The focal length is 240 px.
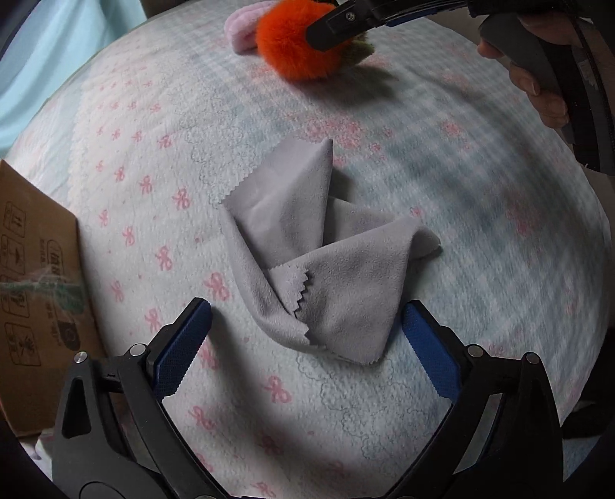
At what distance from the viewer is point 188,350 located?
81mm

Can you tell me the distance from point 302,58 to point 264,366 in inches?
7.30

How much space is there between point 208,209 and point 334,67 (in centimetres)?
13.1

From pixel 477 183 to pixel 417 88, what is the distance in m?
0.100

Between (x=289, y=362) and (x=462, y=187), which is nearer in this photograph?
(x=289, y=362)

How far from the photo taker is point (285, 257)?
4.51 inches

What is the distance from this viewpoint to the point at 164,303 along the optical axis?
0.362 ft

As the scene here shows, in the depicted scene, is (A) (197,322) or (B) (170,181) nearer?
(A) (197,322)

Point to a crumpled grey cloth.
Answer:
(308, 253)

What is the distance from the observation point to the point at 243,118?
15.0 centimetres

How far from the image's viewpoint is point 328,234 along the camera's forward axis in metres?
0.117

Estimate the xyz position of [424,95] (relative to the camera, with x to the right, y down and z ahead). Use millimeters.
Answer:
(99, -120, 159)

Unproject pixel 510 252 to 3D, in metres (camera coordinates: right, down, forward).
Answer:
(0.132, 0.011, 0.113)

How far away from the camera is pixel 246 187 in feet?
0.430

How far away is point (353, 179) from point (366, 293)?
6.7 cm

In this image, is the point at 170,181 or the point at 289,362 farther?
the point at 170,181

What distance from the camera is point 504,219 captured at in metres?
0.120

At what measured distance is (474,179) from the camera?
0.131 meters
